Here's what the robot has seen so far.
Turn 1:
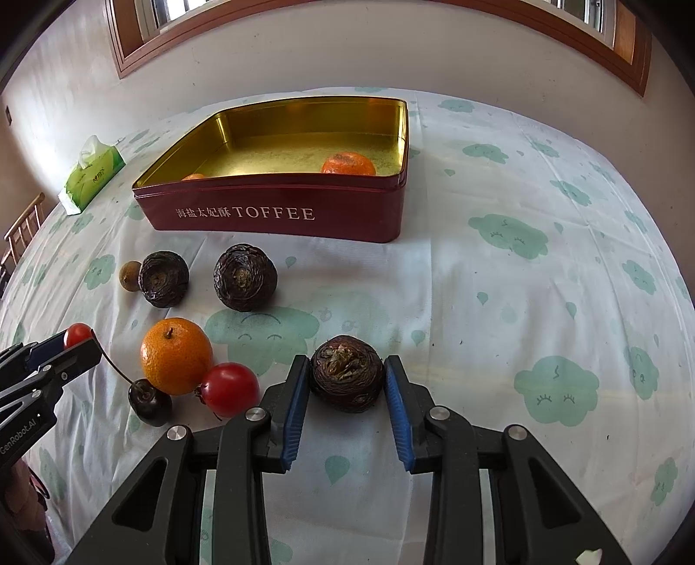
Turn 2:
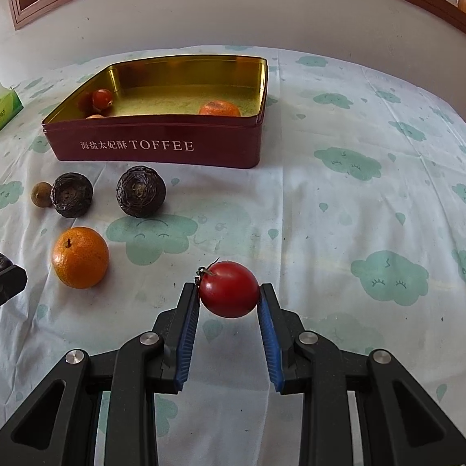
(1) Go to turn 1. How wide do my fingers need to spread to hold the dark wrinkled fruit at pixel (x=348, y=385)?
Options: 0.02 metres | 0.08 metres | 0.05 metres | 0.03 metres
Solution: 0.03 metres
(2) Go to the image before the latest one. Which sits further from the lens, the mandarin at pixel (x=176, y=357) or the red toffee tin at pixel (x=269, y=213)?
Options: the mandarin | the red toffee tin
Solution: the red toffee tin
